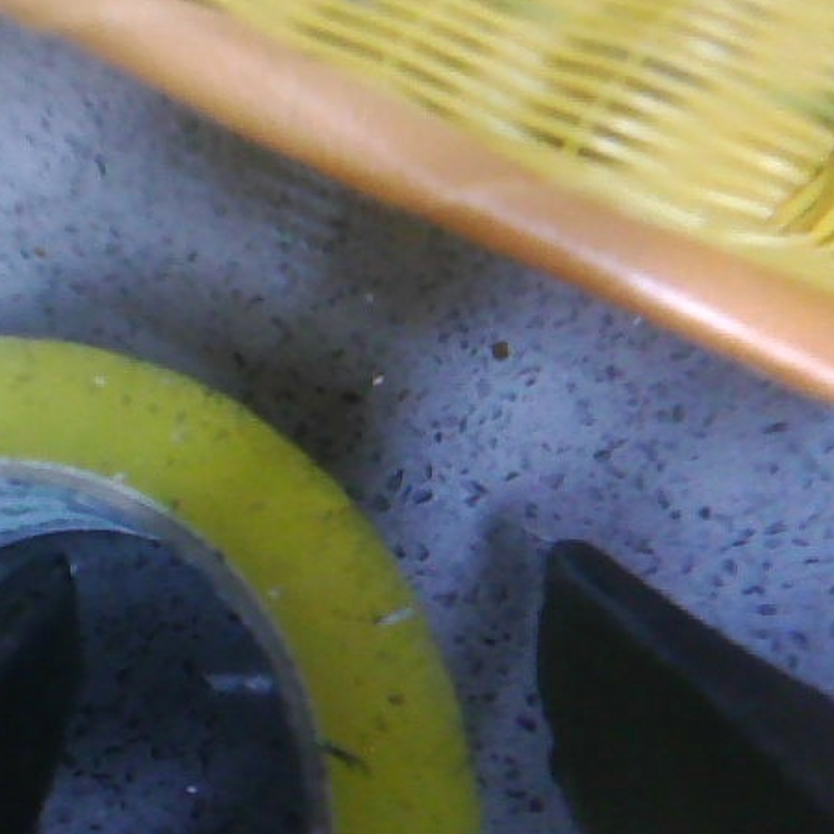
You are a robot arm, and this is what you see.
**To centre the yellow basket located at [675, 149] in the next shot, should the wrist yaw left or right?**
right

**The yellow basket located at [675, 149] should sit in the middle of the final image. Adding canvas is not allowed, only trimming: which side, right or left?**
left

